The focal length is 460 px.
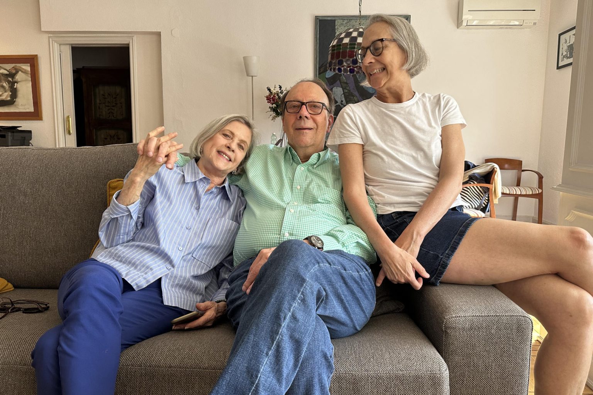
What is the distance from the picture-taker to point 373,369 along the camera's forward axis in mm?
1160

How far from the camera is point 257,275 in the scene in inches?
47.4

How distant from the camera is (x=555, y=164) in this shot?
16.3 feet

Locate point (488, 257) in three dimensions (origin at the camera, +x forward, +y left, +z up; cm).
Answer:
(138, -58, -18)

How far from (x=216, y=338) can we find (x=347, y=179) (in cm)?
68

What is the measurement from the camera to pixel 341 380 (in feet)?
3.80

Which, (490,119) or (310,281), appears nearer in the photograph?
(310,281)

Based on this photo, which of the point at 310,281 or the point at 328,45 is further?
the point at 328,45

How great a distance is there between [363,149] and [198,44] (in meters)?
4.27

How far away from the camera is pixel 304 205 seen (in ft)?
5.26

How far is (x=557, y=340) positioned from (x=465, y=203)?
2.93 feet

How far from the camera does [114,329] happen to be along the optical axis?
1.19 meters

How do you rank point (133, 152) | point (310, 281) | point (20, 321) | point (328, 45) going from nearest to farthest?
1. point (310, 281)
2. point (20, 321)
3. point (133, 152)
4. point (328, 45)

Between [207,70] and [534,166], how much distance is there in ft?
13.2

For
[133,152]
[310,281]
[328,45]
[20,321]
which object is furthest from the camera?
[328,45]

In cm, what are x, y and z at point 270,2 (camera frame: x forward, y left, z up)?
(532, 30, 225)

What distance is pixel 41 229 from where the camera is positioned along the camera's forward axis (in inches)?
67.4

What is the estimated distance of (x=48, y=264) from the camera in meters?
1.71

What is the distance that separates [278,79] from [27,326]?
4470 millimetres

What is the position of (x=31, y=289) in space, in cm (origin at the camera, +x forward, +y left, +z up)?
(173, 99, -34)

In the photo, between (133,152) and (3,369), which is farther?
(133,152)

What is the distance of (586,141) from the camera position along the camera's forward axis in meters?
1.87

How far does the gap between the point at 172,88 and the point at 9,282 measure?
13.4 ft
